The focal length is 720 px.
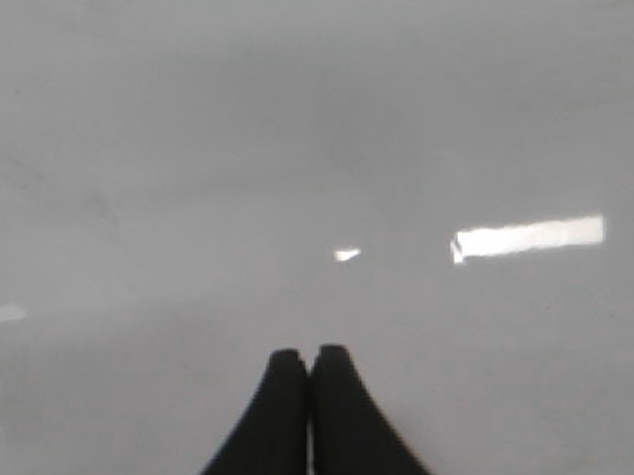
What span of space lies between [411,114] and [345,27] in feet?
0.089

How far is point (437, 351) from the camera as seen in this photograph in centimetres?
18.1

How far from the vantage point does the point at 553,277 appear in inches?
6.95

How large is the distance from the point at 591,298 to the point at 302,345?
7.1 cm

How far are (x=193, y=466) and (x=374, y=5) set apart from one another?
126 mm

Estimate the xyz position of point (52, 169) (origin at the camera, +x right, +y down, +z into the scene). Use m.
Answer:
(-0.069, -0.018, 0.189)

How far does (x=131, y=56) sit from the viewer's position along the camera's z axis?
0.603 ft

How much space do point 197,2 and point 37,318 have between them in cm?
9.3

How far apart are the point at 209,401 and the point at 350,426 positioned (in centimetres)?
10.8

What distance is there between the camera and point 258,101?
0.595ft

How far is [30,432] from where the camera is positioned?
0.196 m

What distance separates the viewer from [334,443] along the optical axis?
85 mm

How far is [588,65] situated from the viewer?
172mm

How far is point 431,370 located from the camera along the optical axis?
182 mm

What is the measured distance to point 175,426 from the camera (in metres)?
0.191

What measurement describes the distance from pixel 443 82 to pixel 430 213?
32mm

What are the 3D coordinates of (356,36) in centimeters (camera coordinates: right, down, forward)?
(1.0, -5.0, 17.7)

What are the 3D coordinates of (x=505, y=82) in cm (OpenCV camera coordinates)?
(4.6, -3.8, 17.4)
